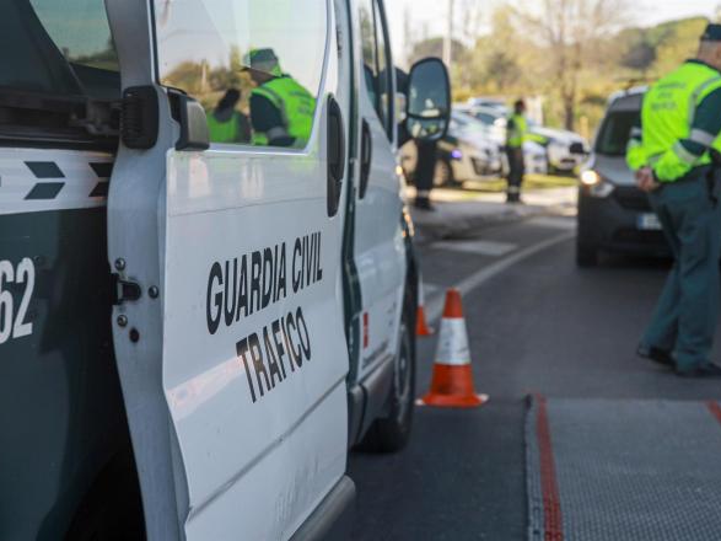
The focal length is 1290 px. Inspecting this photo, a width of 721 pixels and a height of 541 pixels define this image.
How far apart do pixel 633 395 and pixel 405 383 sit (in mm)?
1770

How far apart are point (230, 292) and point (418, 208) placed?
16.8 metres

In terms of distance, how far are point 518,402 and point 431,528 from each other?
7.20 ft

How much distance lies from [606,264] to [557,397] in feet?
22.4

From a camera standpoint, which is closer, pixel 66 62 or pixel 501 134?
pixel 66 62

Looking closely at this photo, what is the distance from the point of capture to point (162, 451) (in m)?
2.46

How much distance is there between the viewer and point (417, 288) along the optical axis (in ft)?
20.1

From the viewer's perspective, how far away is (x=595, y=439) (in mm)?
5980

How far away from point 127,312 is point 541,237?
48.8ft

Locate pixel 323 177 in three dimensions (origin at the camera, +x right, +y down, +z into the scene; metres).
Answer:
(-0.10, -0.26, 3.65)

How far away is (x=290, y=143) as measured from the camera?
3.41 m

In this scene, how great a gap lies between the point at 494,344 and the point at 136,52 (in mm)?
6494

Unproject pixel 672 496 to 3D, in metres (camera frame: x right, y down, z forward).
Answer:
(1.23, 0.89, 5.08)

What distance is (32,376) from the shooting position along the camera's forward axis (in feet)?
7.44

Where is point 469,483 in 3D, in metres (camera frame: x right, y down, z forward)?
(0.45, 0.89, 5.35)

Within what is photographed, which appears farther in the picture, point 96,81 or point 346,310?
point 346,310

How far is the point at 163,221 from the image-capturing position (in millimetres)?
2391

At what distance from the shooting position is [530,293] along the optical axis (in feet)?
37.3

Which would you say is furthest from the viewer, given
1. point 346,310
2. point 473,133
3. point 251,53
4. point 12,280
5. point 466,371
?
point 473,133

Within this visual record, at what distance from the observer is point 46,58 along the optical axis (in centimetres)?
237

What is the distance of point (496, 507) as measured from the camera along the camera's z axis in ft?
16.4

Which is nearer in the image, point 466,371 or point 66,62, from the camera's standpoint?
point 66,62

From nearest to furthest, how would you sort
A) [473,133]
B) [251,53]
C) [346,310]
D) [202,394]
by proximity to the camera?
[202,394] → [251,53] → [346,310] → [473,133]
